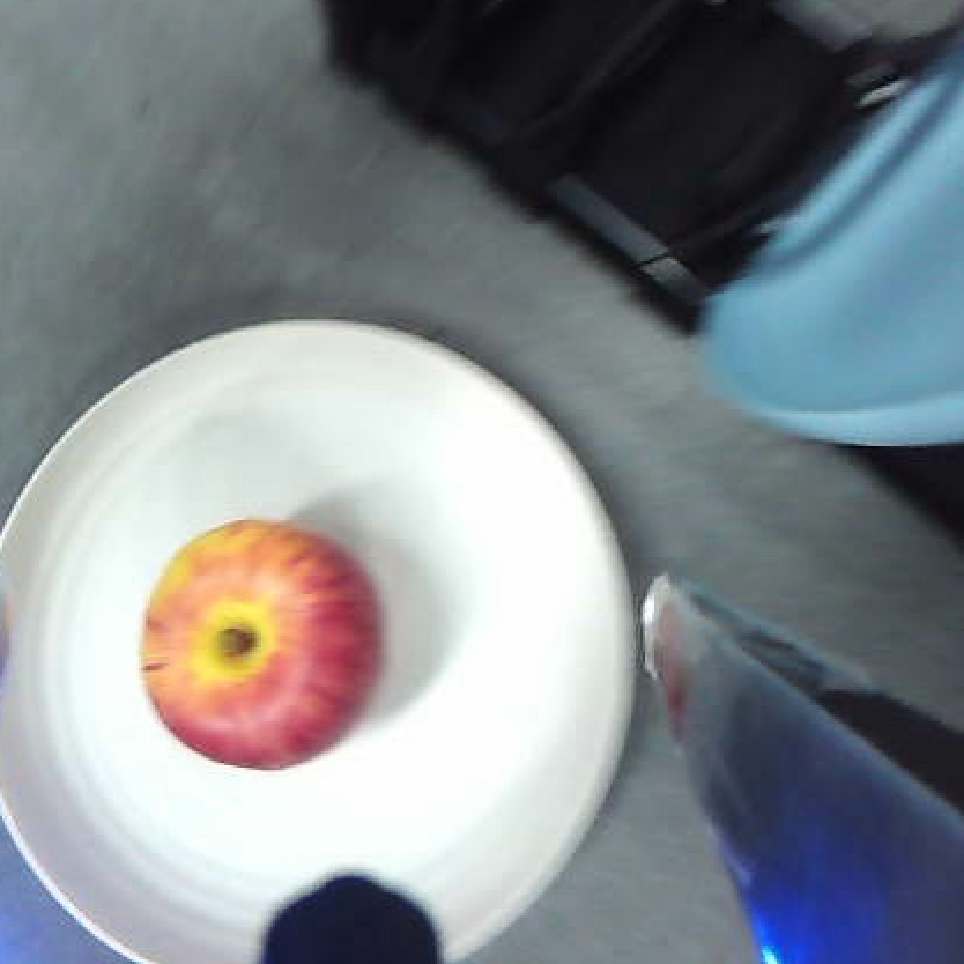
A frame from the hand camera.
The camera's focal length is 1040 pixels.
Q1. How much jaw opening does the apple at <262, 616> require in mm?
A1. 65

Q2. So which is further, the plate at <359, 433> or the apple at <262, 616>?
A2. plate

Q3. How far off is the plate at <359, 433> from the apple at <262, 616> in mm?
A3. 93

